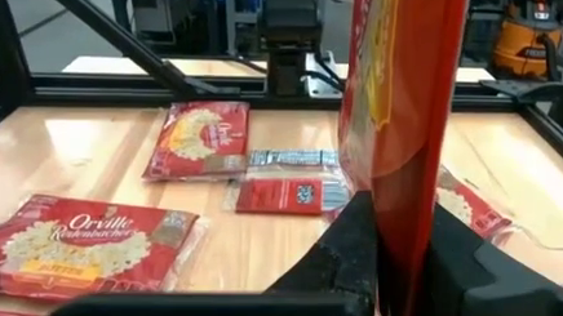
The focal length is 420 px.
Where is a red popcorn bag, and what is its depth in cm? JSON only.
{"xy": [202, 139], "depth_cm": 48.6}
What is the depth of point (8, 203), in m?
0.392
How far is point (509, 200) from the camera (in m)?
0.456
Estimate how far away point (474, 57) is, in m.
2.926
